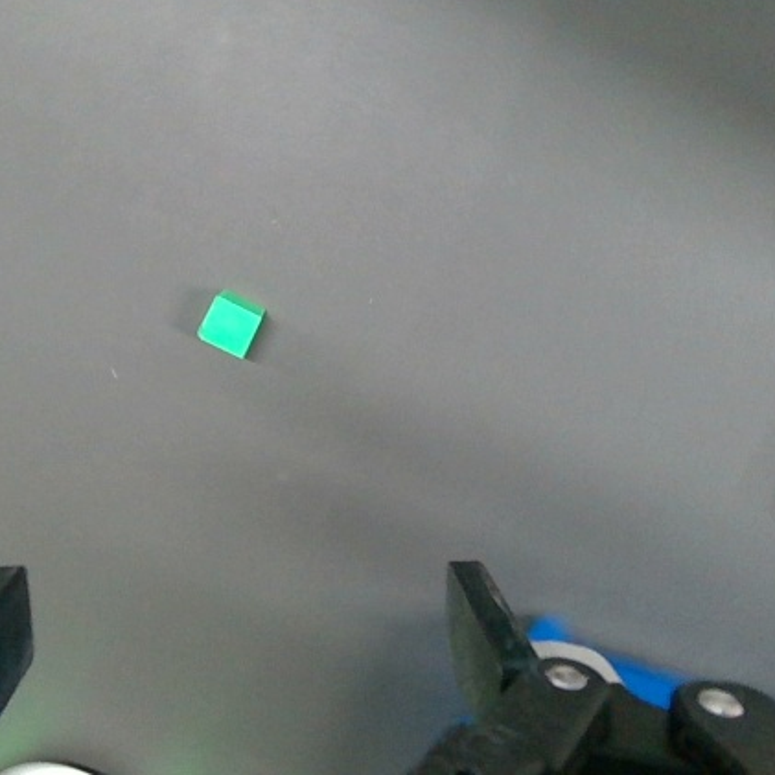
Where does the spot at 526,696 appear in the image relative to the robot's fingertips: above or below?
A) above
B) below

B

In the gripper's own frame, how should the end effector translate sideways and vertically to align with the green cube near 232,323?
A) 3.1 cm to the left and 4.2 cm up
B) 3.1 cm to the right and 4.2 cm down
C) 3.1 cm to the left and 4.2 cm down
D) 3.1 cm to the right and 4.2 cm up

A

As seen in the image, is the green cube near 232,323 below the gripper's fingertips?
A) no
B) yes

A

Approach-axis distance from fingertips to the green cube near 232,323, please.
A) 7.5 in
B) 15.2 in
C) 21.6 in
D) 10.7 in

B

